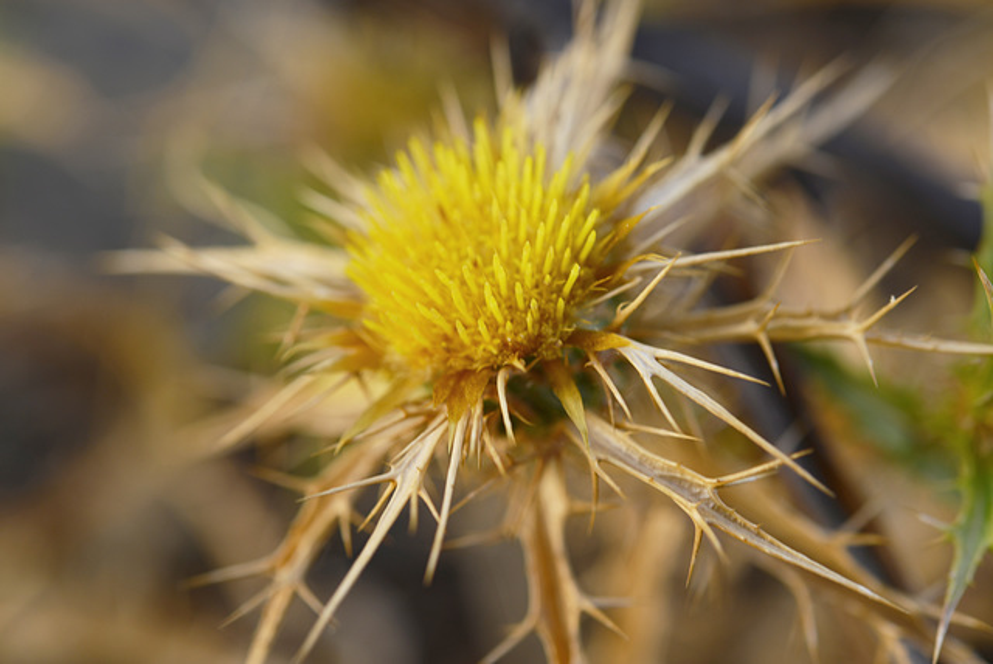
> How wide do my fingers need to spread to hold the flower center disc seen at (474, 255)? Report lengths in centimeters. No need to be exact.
Around 2 cm.
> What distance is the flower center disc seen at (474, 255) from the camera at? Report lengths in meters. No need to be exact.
Around 0.09 m.
